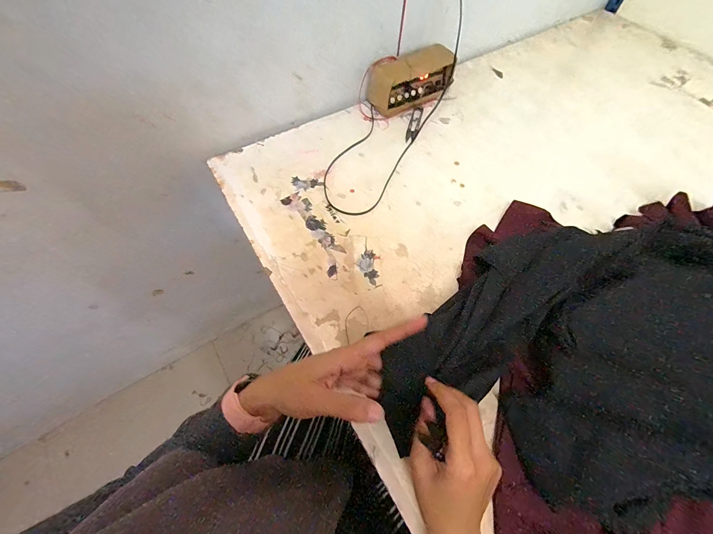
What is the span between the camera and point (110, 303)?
0.810 meters

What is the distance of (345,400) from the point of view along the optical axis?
0.827 ft

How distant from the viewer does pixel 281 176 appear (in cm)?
58.2

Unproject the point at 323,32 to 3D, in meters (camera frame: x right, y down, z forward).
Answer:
(-0.060, -0.424, 0.553)

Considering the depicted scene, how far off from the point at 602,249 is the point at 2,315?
1.176 m

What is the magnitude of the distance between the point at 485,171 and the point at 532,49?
469mm

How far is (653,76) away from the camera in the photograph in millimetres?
737

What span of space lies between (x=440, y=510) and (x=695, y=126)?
35.07 inches

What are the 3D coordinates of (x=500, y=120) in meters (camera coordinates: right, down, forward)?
(0.311, -0.315, 0.659)

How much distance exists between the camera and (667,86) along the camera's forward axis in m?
0.712

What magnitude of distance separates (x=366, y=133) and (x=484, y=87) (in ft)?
1.035

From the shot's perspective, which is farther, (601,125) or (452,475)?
(601,125)

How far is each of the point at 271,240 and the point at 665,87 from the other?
960 mm

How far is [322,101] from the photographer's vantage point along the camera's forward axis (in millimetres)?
639

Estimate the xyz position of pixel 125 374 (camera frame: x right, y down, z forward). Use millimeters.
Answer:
(-794, 369, 1052)

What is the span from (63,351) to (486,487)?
1125 millimetres

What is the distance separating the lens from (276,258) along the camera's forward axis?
0.502 m

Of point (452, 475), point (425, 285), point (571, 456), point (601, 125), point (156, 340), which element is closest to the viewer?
point (452, 475)

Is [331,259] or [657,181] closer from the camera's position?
[331,259]

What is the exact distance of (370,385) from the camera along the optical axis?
31.7 cm

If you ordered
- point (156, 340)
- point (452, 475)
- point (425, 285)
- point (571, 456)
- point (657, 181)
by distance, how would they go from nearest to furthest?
point (452, 475), point (571, 456), point (425, 285), point (657, 181), point (156, 340)

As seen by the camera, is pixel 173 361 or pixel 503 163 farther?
pixel 173 361

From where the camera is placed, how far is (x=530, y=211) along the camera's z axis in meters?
0.516
